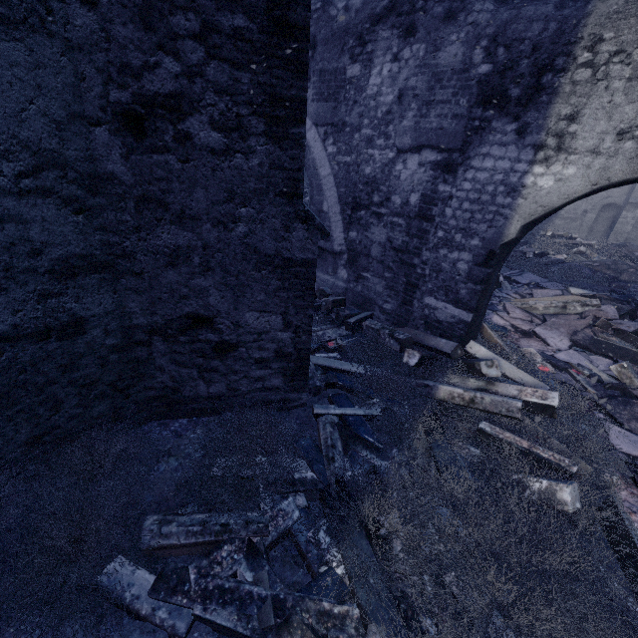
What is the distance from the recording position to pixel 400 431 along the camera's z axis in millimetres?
3426

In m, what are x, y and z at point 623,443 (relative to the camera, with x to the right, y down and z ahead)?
(3.68, 1.50, 3.85)

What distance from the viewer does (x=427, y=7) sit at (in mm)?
3746

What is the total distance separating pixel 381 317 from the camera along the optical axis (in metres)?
5.38

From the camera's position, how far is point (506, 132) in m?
3.53

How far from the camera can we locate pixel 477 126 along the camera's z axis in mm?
3701

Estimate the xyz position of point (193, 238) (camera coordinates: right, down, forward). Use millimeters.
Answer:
(-1043, -669, 2658)

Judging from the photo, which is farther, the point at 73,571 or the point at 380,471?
the point at 380,471

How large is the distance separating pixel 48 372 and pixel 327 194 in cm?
447

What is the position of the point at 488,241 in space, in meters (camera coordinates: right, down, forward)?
(2.09, -0.95, 3.92)

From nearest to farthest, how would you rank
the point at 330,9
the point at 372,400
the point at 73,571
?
the point at 73,571
the point at 372,400
the point at 330,9

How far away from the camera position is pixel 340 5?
14.5ft

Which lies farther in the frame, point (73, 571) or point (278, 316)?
point (278, 316)

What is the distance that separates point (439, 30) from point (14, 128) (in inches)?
170

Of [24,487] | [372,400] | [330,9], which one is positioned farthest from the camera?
[330,9]

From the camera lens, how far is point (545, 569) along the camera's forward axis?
2297 millimetres

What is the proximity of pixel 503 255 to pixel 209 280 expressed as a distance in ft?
12.0

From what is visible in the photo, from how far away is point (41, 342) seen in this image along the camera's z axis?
2443 mm

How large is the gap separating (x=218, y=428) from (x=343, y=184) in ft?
13.3

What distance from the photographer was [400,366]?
438cm

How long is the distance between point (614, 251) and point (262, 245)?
1599 cm

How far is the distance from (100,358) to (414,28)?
5.10 m
